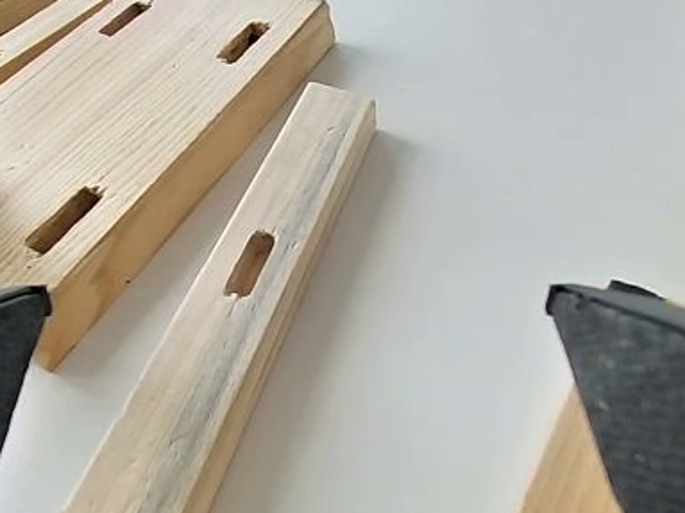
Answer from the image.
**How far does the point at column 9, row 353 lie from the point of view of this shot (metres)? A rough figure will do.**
Estimated at 0.08m.

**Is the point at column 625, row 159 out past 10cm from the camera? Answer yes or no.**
yes

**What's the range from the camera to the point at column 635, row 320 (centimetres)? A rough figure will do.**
Roughly 8cm from the viewpoint.

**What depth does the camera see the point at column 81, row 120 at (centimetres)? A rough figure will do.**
It's 23cm away.

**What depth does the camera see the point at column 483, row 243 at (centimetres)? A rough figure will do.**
The point at column 483, row 243 sits about 20cm away.

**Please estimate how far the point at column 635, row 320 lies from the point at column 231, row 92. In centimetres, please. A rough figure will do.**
About 20cm.

